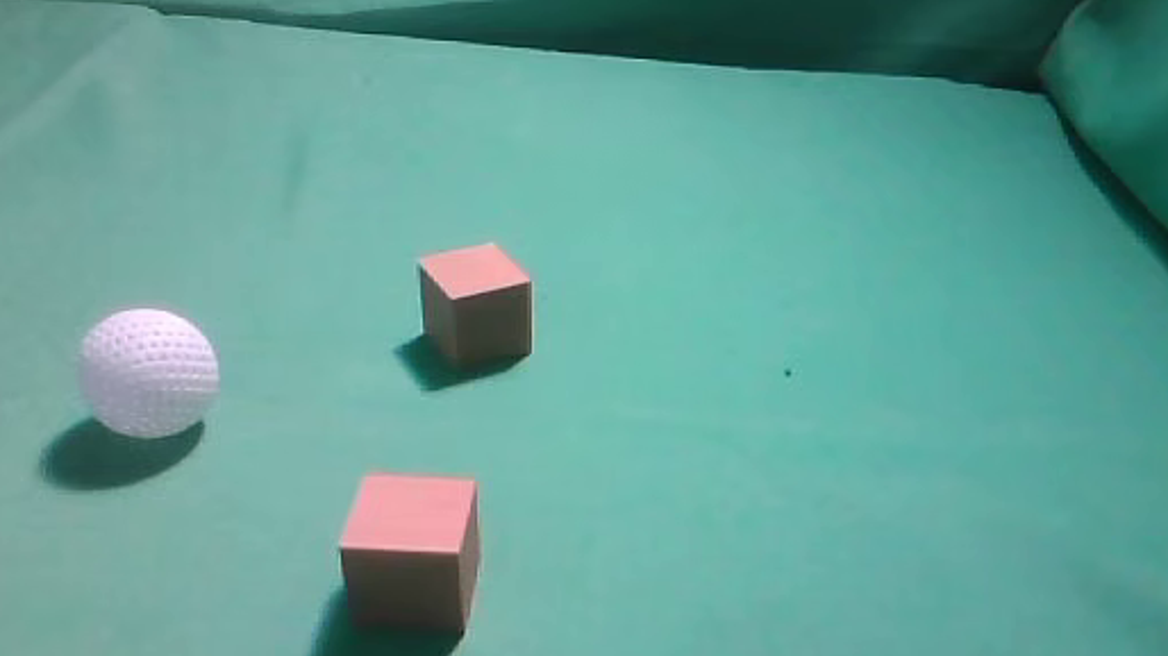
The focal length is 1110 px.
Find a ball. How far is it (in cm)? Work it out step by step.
Position in the image: (148, 368)
Opposite edges: (149, 307), (149, 439)
Apparent size = 439 - 307 = 132 px
True size ≈ 4.0 cm
Distance from the camera = focal length × true size / apparent size = 1110 × 4.0 / 132 = 33.6 cm
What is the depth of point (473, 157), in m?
0.522
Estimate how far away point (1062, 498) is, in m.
0.343
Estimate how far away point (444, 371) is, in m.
0.383
